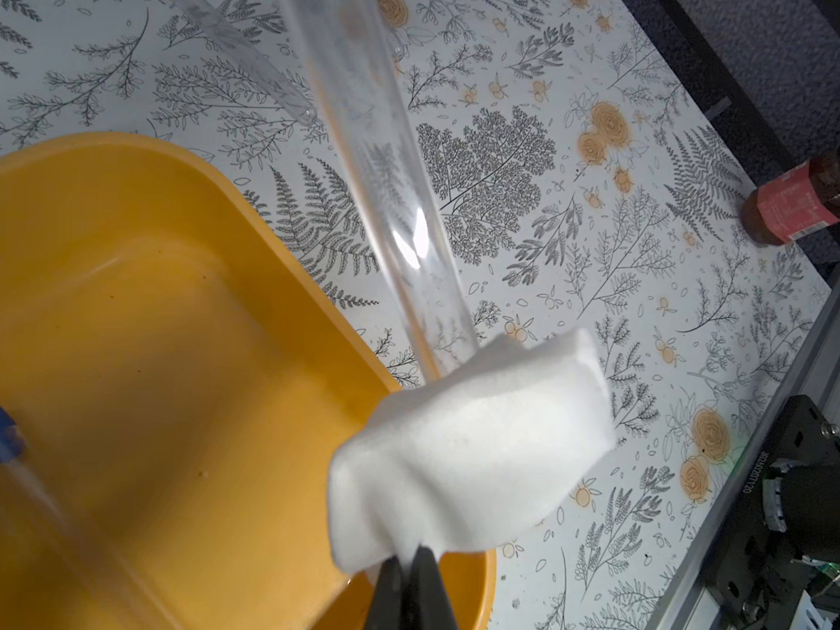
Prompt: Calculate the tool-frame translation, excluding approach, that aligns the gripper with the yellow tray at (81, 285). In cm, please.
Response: 15.7 cm to the left; 2.5 cm up.

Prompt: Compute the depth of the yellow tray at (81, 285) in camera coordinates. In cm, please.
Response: 19.1 cm.

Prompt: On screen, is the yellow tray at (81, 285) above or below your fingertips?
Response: Above.

